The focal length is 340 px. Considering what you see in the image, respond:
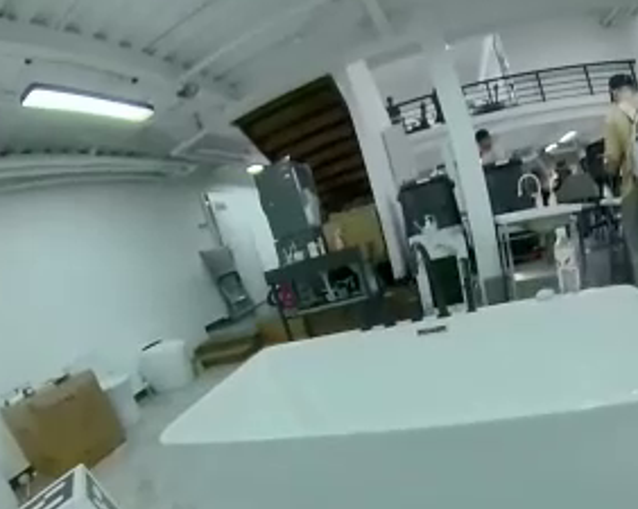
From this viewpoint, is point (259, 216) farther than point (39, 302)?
Yes

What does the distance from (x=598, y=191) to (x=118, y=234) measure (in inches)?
212.06

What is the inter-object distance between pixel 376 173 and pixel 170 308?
2.954m

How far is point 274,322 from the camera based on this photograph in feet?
13.299

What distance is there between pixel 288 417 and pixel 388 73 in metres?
7.990

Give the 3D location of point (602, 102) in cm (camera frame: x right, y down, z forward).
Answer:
(564.5, -356.2, 599.8)

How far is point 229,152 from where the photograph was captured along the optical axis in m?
5.126

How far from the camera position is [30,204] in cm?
296.9

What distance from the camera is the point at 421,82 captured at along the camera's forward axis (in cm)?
794.7

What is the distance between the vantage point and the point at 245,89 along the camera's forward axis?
3907 millimetres

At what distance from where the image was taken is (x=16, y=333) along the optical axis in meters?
2.453

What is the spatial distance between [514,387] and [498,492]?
54.4cm

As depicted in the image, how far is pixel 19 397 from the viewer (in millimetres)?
2045

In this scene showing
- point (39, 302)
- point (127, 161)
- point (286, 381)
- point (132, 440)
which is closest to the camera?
point (286, 381)

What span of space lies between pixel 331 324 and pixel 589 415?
3313mm

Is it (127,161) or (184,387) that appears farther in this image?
(127,161)

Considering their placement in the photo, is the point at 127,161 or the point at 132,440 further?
the point at 127,161

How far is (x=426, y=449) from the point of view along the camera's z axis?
0.548 m

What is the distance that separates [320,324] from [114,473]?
2.522m

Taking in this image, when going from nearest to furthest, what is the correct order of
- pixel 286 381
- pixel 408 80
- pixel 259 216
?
pixel 286 381 → pixel 259 216 → pixel 408 80

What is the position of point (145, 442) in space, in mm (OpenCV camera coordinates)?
(-1357, 1341, 2156)

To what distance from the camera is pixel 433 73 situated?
3152 millimetres

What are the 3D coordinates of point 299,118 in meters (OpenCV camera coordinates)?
(-0.239, -1.717, 4.440)
